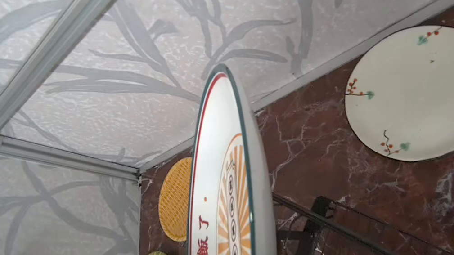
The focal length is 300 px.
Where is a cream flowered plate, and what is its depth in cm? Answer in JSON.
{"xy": [420, 95], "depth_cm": 45.3}
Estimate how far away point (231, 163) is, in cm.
21.3
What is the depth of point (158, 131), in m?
0.783
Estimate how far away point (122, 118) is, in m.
0.711
